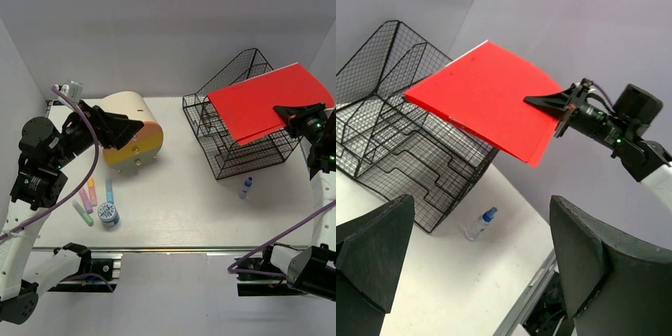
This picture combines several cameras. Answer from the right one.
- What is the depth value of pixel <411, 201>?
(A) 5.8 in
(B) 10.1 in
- A
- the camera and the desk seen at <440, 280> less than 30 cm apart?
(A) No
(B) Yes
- A
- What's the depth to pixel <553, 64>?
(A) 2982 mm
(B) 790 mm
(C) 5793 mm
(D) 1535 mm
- B
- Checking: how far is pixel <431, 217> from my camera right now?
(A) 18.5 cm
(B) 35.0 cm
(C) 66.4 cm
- C
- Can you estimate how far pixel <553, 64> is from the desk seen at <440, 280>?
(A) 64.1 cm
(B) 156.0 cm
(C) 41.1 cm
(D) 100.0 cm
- A
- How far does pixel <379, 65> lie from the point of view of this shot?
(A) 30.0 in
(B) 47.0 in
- A
